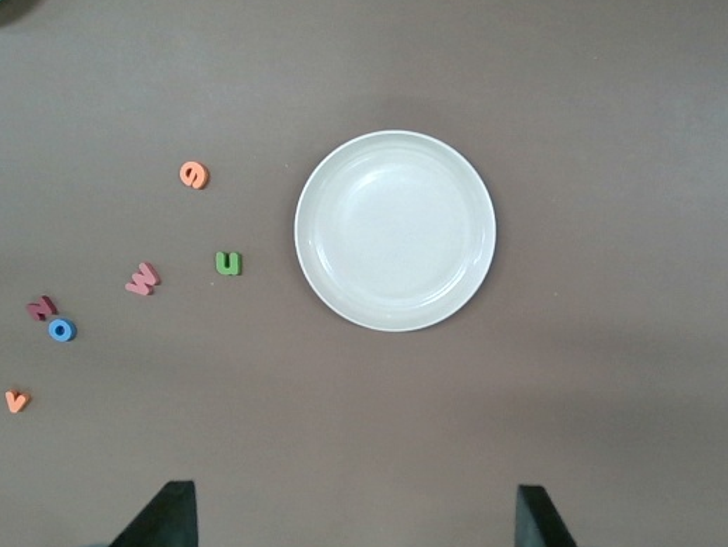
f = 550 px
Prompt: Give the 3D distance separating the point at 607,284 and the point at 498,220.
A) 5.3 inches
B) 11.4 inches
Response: A

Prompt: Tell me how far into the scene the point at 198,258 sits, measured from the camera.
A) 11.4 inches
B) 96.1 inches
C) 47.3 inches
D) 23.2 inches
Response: D

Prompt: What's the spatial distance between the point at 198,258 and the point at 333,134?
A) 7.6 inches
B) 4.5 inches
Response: A

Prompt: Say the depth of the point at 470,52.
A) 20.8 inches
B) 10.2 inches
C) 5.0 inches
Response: A

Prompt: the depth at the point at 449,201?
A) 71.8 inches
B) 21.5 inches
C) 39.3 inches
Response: B

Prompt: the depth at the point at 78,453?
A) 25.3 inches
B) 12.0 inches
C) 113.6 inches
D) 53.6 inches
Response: A

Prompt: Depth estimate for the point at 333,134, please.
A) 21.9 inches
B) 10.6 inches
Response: A

